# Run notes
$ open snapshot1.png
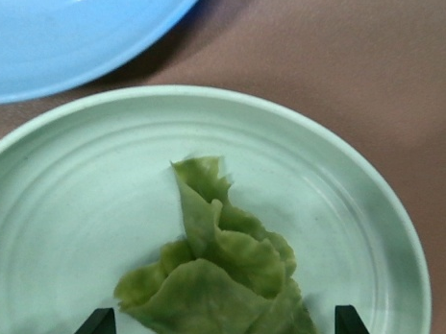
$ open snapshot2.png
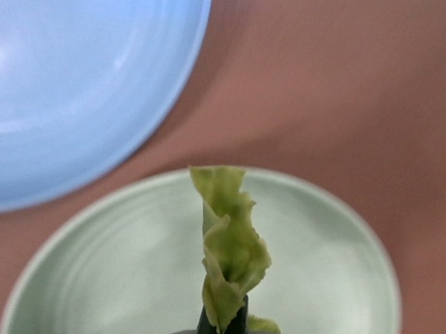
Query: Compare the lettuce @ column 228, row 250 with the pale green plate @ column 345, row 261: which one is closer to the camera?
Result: the lettuce
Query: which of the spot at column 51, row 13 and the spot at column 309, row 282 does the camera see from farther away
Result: the spot at column 309, row 282
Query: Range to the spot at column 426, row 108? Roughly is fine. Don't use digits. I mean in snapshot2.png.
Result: eight inches
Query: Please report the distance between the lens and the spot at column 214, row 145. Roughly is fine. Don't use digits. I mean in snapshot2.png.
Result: seven inches
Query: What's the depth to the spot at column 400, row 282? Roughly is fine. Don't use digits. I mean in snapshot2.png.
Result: nine inches
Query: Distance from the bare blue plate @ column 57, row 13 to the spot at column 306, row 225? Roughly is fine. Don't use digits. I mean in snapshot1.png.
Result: five inches
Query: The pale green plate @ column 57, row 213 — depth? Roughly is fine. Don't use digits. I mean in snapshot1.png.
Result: six inches
